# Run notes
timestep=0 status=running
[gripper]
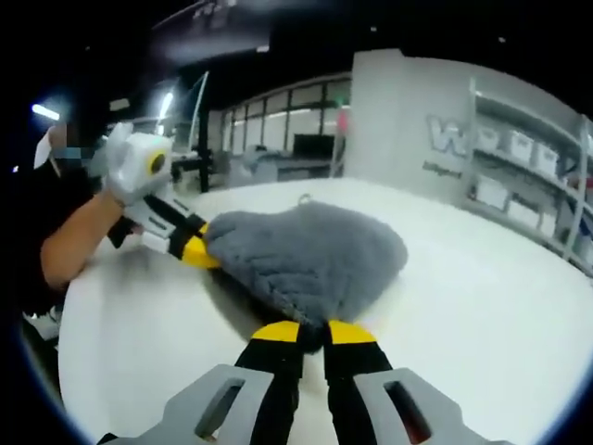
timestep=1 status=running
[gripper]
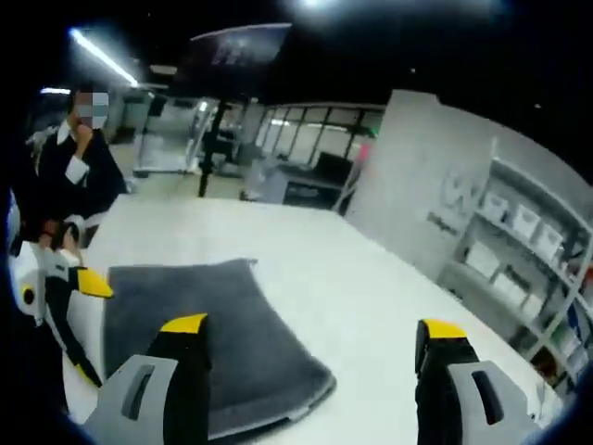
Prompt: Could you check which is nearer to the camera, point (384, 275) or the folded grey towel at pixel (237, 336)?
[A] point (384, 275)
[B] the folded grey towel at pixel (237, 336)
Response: B

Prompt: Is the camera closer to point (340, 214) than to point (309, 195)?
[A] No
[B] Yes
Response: A

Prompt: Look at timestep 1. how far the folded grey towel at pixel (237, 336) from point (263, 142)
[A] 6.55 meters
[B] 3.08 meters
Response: A

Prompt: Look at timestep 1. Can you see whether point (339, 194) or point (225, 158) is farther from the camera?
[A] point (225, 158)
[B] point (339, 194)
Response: A

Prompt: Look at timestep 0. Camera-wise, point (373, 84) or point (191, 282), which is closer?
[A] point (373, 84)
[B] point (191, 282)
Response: B

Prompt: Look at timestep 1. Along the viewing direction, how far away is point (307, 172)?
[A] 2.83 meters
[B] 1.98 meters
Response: A

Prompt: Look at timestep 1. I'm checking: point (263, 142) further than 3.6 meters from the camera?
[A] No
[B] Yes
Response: B

